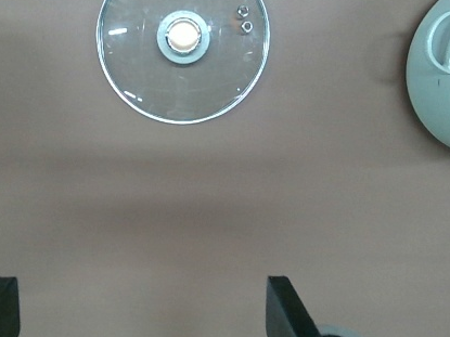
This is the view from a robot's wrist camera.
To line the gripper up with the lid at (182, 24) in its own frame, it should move 3 centimeters right and 16 centimeters up.
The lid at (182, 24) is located 43 centimeters from the end effector's fingertips.
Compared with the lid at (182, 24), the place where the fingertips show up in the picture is lower.
